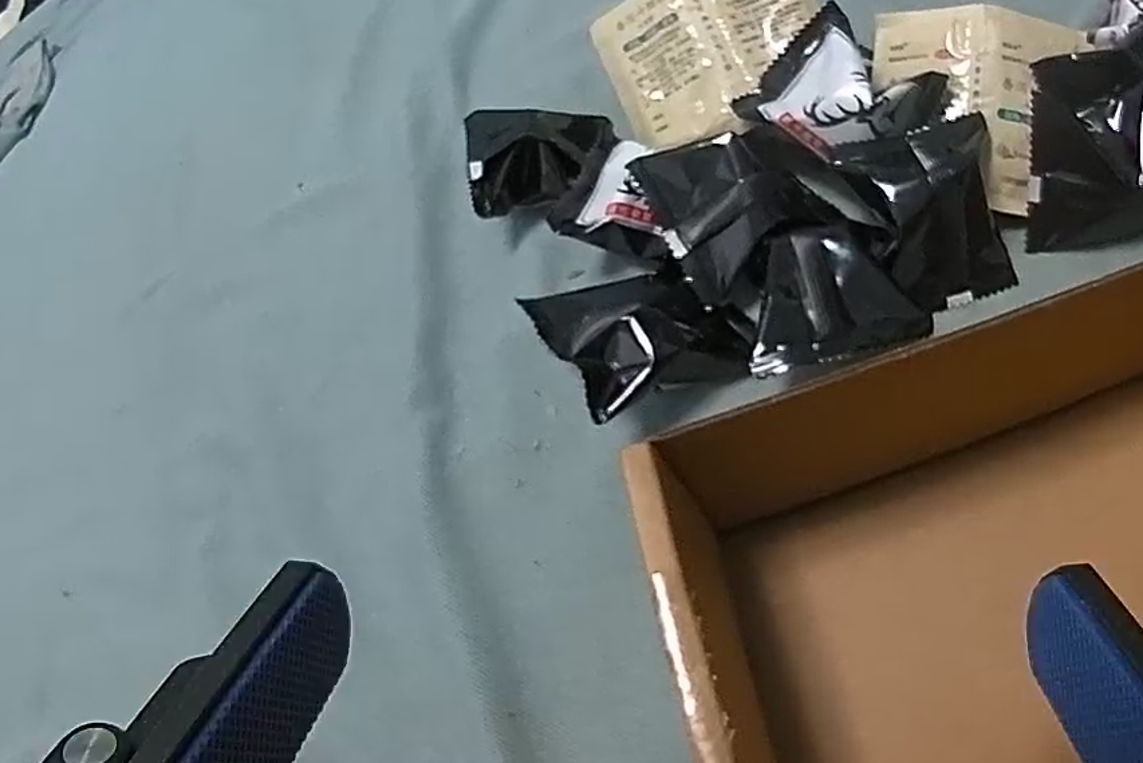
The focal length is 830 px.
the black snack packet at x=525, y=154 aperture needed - 4.6 cm
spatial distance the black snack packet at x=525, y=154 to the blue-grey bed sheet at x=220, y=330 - 16.4 cm
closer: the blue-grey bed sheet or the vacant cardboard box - The vacant cardboard box
